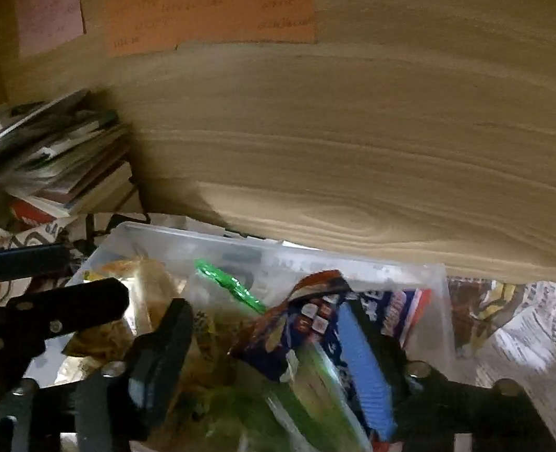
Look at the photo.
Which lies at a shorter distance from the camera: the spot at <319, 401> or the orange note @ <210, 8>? The spot at <319, 401> is closer to the camera.
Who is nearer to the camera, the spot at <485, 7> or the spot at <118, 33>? Pretty sure it's the spot at <485, 7>.
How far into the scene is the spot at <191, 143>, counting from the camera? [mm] Close to 290 mm.
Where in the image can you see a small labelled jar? I can't see the small labelled jar here.
